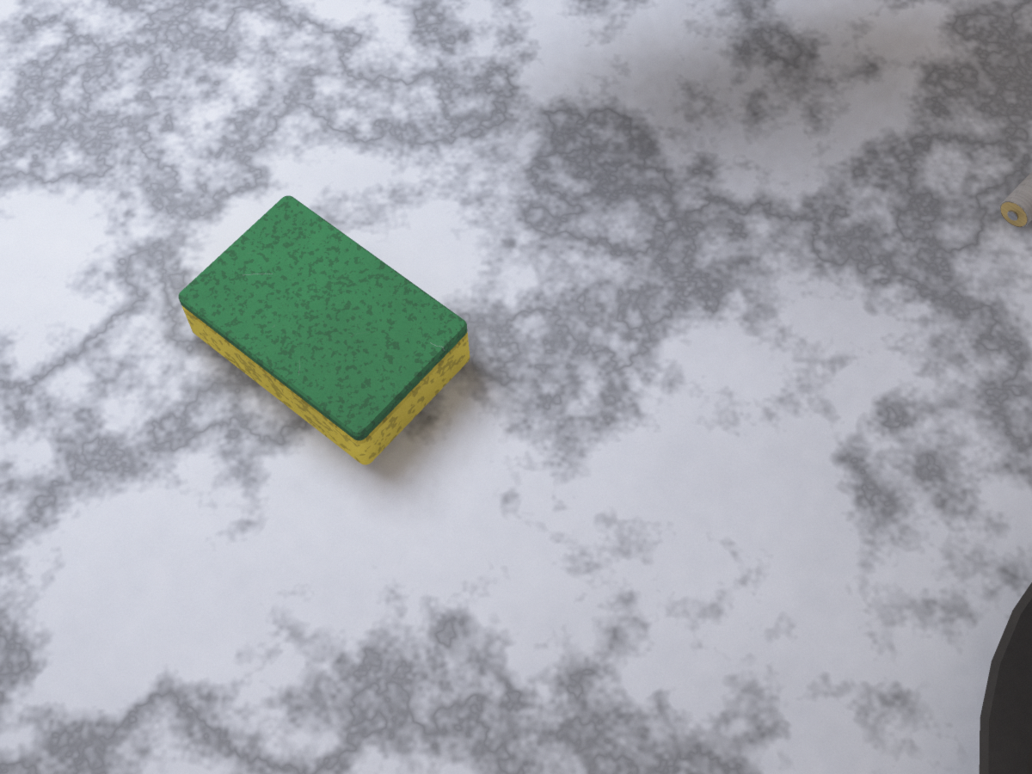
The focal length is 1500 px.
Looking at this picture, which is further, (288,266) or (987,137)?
(987,137)

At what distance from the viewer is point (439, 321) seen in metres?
0.599

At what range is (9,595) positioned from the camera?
22.79 inches

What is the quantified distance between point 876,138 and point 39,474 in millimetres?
389

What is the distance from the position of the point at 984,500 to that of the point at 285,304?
28.8cm

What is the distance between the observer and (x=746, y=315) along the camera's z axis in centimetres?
63.1

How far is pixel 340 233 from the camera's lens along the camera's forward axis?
61.9cm

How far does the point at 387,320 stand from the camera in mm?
599

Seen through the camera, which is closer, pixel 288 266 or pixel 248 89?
pixel 288 266

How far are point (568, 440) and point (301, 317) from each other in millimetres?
118

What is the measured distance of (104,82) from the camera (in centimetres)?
69.6

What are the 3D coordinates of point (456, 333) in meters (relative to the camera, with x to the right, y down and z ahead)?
(-0.024, -0.021, 0.596)

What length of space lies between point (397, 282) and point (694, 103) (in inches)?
6.83

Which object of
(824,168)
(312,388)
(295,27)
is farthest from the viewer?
(295,27)

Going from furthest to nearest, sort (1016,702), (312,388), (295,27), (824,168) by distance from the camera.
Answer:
(295,27) → (824,168) → (312,388) → (1016,702)

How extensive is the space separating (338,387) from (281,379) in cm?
2.3

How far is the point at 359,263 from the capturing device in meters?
0.612

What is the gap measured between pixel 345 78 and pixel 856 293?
0.253 metres

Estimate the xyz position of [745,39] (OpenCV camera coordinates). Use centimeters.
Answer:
(10.7, -16.2, 70.0)

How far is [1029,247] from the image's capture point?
0.644m

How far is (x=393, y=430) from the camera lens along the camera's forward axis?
59.9cm

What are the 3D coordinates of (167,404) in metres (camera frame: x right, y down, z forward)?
(-0.143, 0.007, 0.616)
